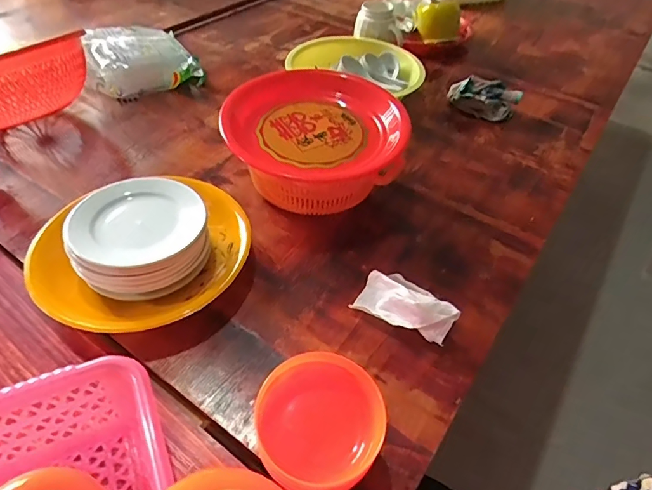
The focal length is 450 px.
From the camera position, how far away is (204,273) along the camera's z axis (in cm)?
53.9

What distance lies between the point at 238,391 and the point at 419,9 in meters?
0.882

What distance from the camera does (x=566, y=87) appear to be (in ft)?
2.964

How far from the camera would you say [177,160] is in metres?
0.697

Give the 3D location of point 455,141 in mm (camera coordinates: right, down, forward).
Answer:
(223, -178, 774)

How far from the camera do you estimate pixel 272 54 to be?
96.7 centimetres

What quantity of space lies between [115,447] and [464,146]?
25.84 inches

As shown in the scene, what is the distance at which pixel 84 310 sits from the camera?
47.8 centimetres

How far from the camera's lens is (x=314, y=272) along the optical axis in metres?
0.556

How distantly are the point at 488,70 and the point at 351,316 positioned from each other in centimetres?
69.0

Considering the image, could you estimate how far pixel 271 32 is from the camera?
1.057 m

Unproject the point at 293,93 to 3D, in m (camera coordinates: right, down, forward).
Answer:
(-0.050, -0.235, 0.695)

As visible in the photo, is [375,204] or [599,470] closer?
[375,204]

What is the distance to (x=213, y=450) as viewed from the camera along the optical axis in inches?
16.23

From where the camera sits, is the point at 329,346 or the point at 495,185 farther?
the point at 495,185

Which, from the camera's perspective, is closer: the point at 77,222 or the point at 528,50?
the point at 77,222

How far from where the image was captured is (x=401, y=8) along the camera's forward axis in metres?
1.010

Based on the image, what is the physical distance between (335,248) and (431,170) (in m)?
0.229

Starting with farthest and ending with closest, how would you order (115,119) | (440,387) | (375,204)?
1. (115,119)
2. (375,204)
3. (440,387)

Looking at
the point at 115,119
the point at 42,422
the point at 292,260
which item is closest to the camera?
the point at 42,422

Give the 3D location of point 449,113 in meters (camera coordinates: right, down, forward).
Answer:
(0.227, -0.242, 0.823)

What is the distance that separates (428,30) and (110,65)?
2.138 feet

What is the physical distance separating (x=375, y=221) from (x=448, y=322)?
0.201 metres
